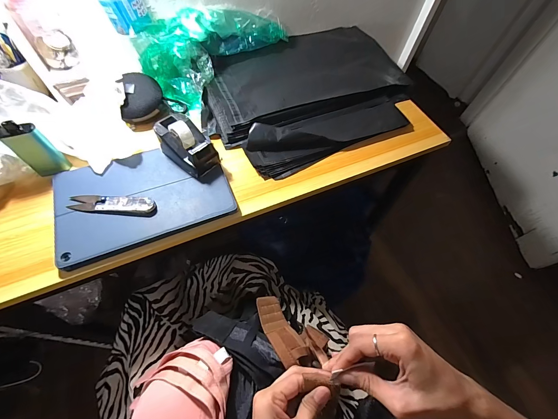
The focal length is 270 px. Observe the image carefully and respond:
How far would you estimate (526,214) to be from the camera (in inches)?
43.29

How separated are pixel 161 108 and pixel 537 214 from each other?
4.484 feet

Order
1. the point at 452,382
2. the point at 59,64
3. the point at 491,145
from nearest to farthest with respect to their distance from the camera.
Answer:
1. the point at 452,382
2. the point at 59,64
3. the point at 491,145

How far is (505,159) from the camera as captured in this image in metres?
1.22

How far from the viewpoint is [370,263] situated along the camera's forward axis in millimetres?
1094

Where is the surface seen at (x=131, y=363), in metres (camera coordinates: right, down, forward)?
(-0.233, 0.244, 0.427)

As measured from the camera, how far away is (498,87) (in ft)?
4.09

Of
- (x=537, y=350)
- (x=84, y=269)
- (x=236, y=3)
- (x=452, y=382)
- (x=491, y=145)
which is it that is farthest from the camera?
(x=491, y=145)

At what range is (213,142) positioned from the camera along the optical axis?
1.543ft

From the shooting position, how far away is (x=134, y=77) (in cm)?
46.7

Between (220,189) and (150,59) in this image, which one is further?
(150,59)

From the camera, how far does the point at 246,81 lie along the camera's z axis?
21.10 inches

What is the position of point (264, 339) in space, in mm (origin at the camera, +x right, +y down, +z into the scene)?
(-19, 170, 352)

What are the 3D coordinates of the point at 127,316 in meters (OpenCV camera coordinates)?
(-0.267, 0.188, 0.476)

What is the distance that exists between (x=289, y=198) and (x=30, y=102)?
0.43 m

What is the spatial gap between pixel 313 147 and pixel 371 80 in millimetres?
246

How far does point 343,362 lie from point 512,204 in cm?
132.2

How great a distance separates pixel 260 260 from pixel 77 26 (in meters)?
0.52

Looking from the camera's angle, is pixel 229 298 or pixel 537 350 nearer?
pixel 229 298

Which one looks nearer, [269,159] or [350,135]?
[269,159]

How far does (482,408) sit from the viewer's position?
0.745 feet

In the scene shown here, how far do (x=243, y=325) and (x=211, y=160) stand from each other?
0.801ft

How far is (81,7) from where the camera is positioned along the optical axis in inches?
17.06
